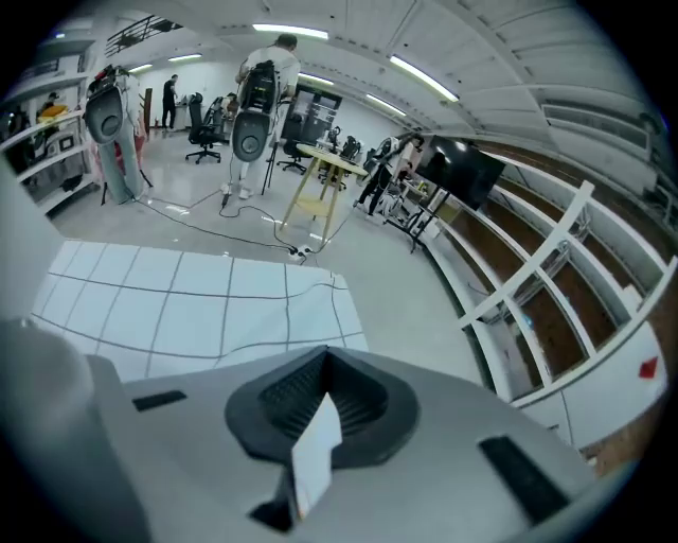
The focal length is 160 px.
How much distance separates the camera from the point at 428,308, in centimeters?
143.3

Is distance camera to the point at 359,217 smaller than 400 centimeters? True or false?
true

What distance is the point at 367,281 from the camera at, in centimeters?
135.7

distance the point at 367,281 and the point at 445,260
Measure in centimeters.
172.8

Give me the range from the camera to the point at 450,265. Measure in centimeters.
211.9

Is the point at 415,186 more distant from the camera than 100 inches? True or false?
true

